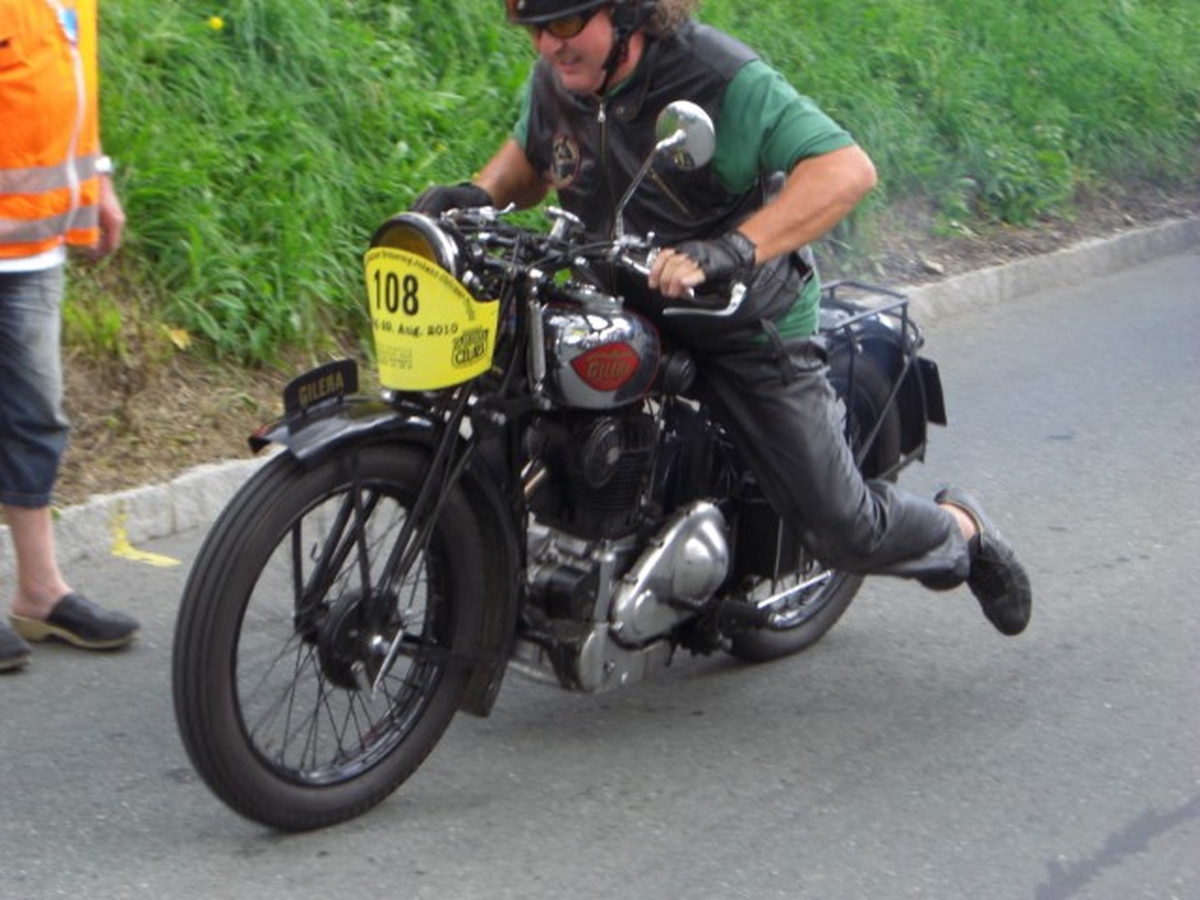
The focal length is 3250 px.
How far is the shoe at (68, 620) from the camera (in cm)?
668.1
